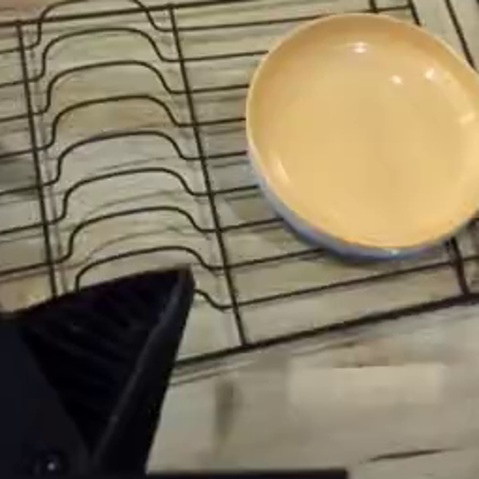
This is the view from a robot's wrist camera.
how wide the peach plate at x=372, y=123 is?
0.175m.
